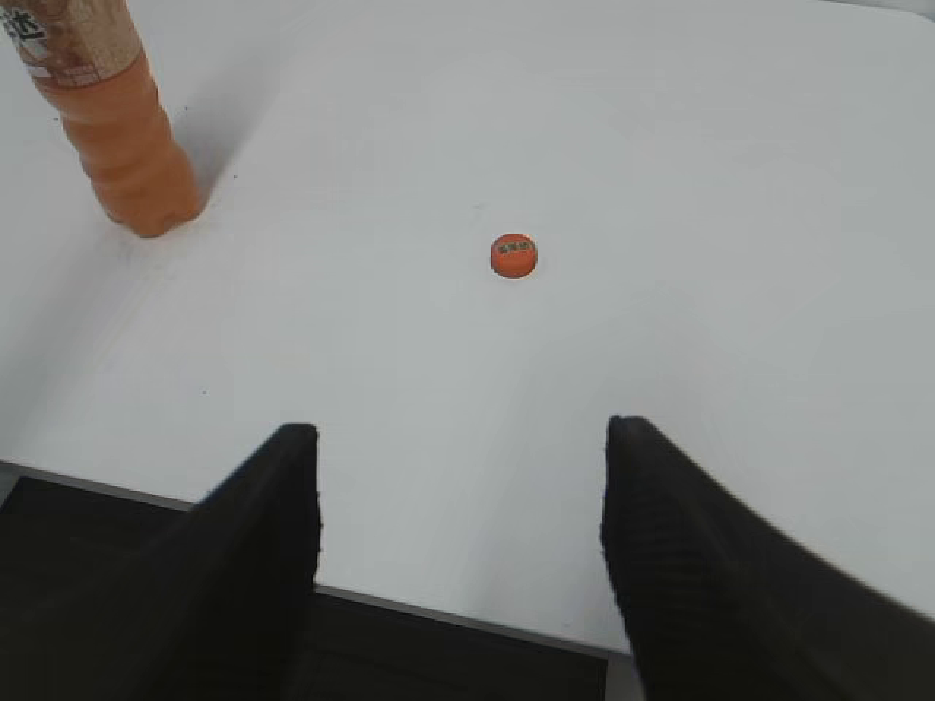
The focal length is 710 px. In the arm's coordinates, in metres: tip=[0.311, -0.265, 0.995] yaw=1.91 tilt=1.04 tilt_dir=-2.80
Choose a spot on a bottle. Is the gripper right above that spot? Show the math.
Bottle: pixel (79, 47)
Going straight down, the gripper lands at: (453, 691)
Gap right in the image: about -0.187 m
Gap up in the image: about 0.275 m
Image right, in the arm's axes = (cos(yaw), sin(yaw)) = (cos(1.91), sin(1.91)) = (-0.333, 0.943)
Image up, in the arm's axes = (-sin(yaw), cos(yaw)) = (-0.943, -0.333)
Move = gap right * image right + gap up * image up = -0.187 * (-0.333, 0.943) + 0.275 * (-0.943, -0.333) = (-0.197, -0.268) m
Goal = tip + move = (0.311, -0.265) + (-0.197, -0.268) = (0.114, -0.533) m
Distance to move = sqrt((-0.197)^2 + (-0.268)^2) = 0.333 m
Lined up (within 0.02 m)? 0.333 >= 0.02, so no
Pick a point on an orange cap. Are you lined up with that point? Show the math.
Orange cap: pixel (514, 256)
Going straight down, the gripper lands at: (453, 691)
Gap right in the image: about 0.037 m
Gap up in the image: about 0.238 m
Image right, in the arm's axes = (cos(yaw), sin(yaw)) = (cos(1.91), sin(1.91)) = (-0.333, 0.943)
Image up, in the arm's axes = (-sin(yaw), cos(yaw)) = (-0.943, -0.333)
Move = gap right * image right + gap up * image up = 0.037 * (-0.333, 0.943) + 0.238 * (-0.943, -0.333) = (-0.237, -0.044) m
Goal = tip + move = (0.311, -0.265) + (-0.237, -0.044) = (0.074, -0.309) m
Distance to move = sqrt((-0.237)^2 + (-0.044)^2) = 0.241 m
Lined up (within 0.02 m)? 0.241 >= 0.02, so no
